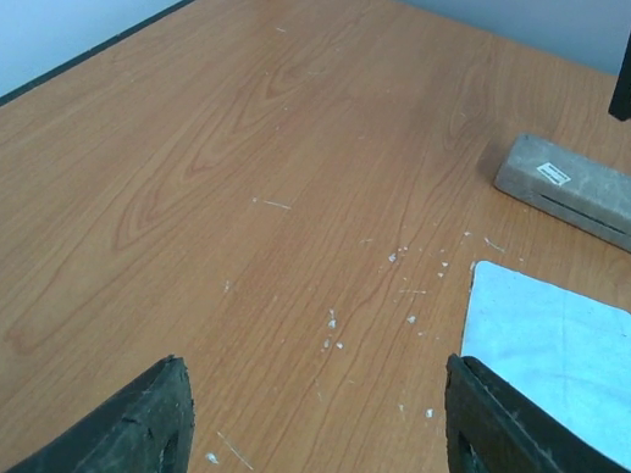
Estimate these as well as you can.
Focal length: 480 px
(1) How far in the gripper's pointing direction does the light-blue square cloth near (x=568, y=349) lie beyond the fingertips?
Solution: 20.6 cm.
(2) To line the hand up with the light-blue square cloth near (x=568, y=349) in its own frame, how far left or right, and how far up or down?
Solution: Right: 18.6 cm, down: 16.5 cm.
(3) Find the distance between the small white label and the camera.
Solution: 43.6 cm.
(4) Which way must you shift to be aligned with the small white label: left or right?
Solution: Right.
